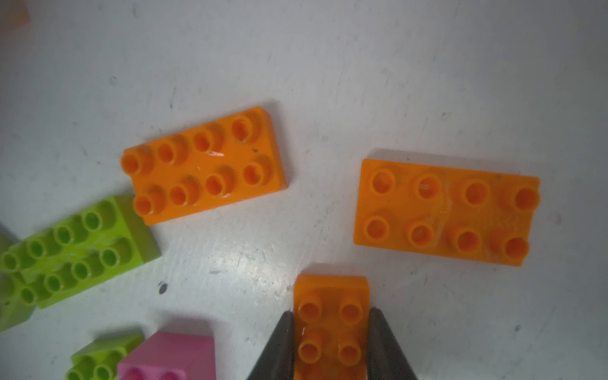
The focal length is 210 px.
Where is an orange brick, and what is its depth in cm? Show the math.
Pixel: (433, 210)
Opposite edges: (357, 203), (531, 222)
Span in the image = √((531 - 357)² + (222 - 203)²) = 175 px
Real span ≈ 5.9 cm
Depth = focal length · real span / span in the image = 210 · 5.9 / 175 = 7.1 cm
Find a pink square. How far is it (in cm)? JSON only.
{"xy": [172, 357], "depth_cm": 9.0}
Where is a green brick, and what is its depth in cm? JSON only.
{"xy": [100, 243], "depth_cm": 9.2}
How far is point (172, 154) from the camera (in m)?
0.09
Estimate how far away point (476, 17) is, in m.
0.08
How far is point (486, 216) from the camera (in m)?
0.07
